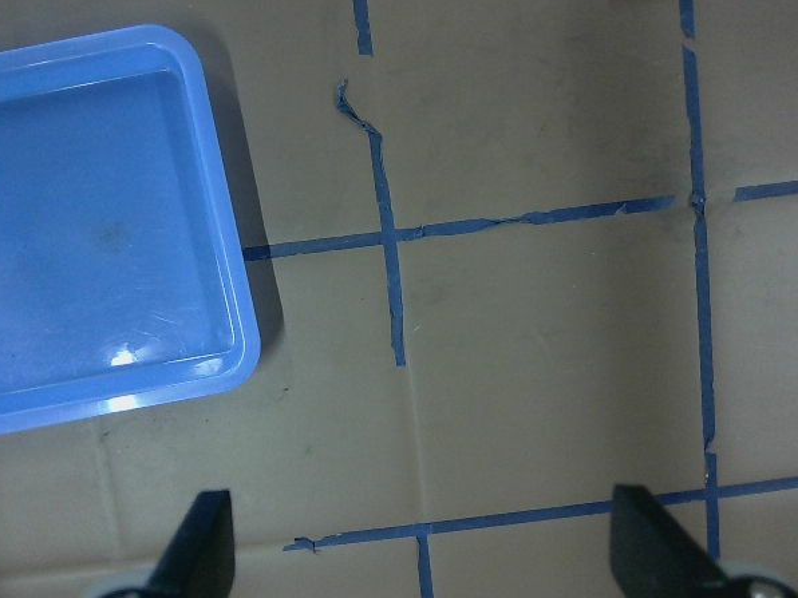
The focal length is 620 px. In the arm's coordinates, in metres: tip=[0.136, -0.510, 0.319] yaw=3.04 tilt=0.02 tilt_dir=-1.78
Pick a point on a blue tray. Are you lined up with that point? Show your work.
Blue tray: pixel (97, 296)
Where the gripper would land: (388, 323)
Offset right in the image: about -0.223 m
Offset up in the image: about 0.027 m
Image right, in the arm's axes = (cos(yaw), sin(yaw)) = (cos(3.04), sin(3.04)) = (-0.995, 0.101)
Image up, in the arm's axes = (-sin(yaw), cos(yaw)) = (-0.101, -0.995)
Move = offset right * image right + offset up * image up = -0.223 * (-0.995, 0.101) + 0.027 * (-0.101, -0.995) = (0.219, -0.049) m
Goal = tip + move = (0.136, -0.510) + (0.219, -0.049) = (0.355, -0.559) m
Length of the move = sqrt(0.219^2 + (-0.049)^2) = 0.224 m
Lined up (within 0.02 m)? 0.224 >= 0.02, so no
